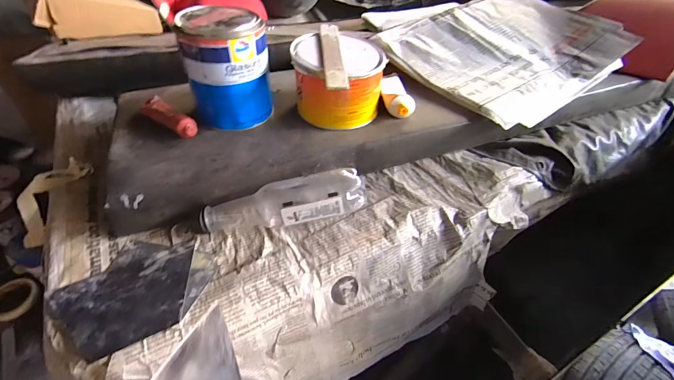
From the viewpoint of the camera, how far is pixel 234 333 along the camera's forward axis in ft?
1.031

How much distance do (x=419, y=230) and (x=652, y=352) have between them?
104.7 centimetres

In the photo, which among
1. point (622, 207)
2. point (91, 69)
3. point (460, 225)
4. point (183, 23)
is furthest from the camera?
point (622, 207)

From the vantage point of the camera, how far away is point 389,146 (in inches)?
17.09

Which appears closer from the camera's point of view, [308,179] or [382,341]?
[308,179]

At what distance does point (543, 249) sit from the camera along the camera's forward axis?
113.5cm

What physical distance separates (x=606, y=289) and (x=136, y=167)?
4.196 ft

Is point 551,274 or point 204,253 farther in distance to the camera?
point 551,274

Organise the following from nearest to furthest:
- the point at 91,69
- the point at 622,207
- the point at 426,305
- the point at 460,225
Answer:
the point at 460,225 < the point at 426,305 < the point at 91,69 < the point at 622,207

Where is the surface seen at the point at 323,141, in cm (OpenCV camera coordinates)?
(-1.8, -6.4, 41.7)

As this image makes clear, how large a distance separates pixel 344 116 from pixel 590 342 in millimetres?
1132

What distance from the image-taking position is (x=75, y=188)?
17.10 inches

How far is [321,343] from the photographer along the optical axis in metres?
0.399

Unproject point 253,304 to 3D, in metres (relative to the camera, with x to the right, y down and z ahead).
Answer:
(-0.085, 0.116, 0.324)

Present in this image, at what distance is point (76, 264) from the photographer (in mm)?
348

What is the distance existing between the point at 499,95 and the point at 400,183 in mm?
215

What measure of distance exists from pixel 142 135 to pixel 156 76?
234 mm

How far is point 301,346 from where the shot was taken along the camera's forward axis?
0.381m

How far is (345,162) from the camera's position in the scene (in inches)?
16.59

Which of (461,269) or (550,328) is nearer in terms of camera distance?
(461,269)

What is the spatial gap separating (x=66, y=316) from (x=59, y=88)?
1.516 feet

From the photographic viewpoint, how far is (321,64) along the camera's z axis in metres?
0.386

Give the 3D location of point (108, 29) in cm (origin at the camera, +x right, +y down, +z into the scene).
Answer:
(-52.9, -37.1, 73.6)
